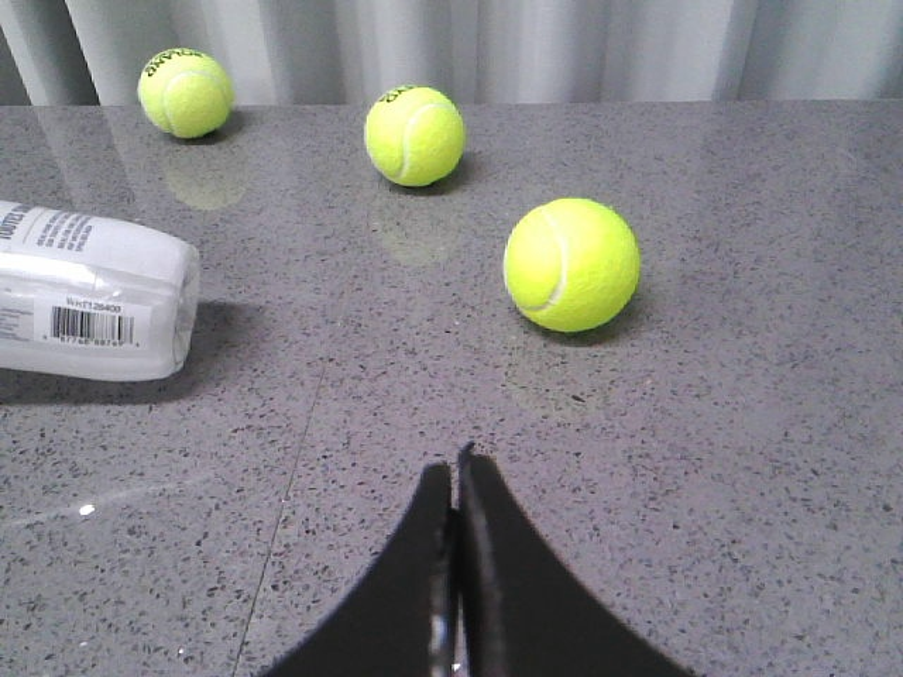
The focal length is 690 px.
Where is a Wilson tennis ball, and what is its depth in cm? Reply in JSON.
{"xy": [186, 98], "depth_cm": 52.0}
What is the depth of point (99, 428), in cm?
31.5
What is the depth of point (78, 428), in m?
0.316
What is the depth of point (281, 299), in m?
0.388
